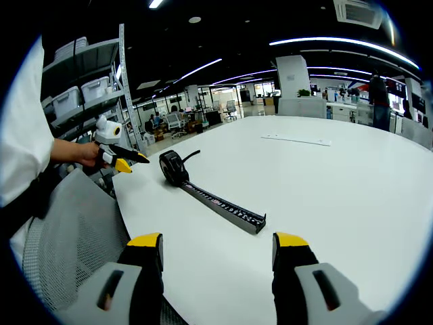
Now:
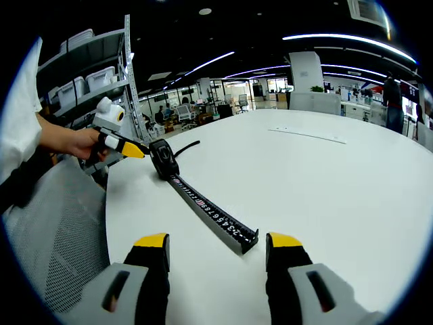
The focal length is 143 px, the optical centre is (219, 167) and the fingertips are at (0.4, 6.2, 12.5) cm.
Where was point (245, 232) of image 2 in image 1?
[256, 217]
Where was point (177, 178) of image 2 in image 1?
[189, 184]
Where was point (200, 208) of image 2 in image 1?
[217, 206]
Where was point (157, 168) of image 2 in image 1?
[169, 176]
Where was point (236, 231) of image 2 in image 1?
[249, 218]
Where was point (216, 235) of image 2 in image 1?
[234, 223]
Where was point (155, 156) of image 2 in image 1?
[167, 166]
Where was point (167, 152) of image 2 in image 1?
[179, 162]
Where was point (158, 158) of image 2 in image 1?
[171, 167]
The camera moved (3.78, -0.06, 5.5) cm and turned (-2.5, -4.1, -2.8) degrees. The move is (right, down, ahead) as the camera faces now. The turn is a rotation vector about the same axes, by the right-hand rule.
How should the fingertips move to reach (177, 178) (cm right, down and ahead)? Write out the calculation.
In image 1: (189, 184)
Lens distortion: small
Without the rotation = (189, 184) rotated by (2.5, 4.1, 2.8) degrees = (199, 176)
Shift in x = 199 − 177 = 22 px
Pixels from centre = 199 − 219 = -20 px
Depth = (focal length × move right − pixels from centre × move ahead) ÷ shift = (143 × 3.78 − (-20) × 5.5) ÷ 22 = (540.54 − (-110)) ÷ 22 = 650.54 ÷ 22 = 29.6 cm
Right of the camera ≈ -8.8 cm
Down from the camera ≈ 2.4 cm
Offset = (right, down, depth) − fingertips = (-8.8, 2.4, 29.6) − (0.4, 6.2, 12.5) = (-9.2, -3.8, 17.1) cm
Between the fingers? no
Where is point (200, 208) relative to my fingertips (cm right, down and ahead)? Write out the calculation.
In image 1: (217, 206)
Lens distortion: small
Without the rotation = (217, 206) rotated by (2.5, 4.1, 2.8) degrees = (225, 200)
Shift in x = 225 − 200 = 25 px
Pixels from centre = 225 − 219 = 6 px
Depth = (focal length × move right − pixels from centre × move ahead) ÷ shift = (143 × 3.78 − 6 × 5.5) ÷ 25 = (540.54 − 33) ÷ 25 = 507.54 ÷ 25 = 20.3 cm
Right of the camera ≈ -2.7 cm
Down from the camera ≈ 6.1 cm
Offset = (right, down, depth) − fingertips = (-2.7, 6.1, 20.3) − (0.4, 6.2, 12.5) = (-3.1, -0.1, 7.8) cm
Between the fingers? no
